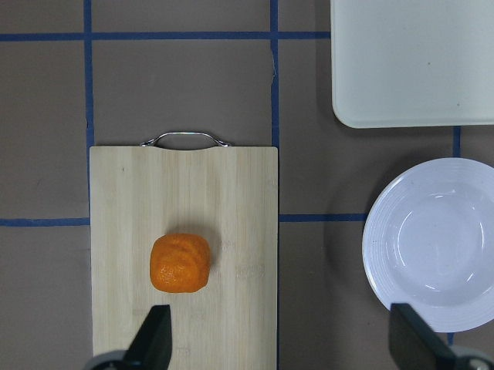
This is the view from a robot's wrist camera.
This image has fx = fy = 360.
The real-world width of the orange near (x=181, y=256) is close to 7 centimetres.
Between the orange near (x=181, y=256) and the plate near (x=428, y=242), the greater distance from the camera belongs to the plate.
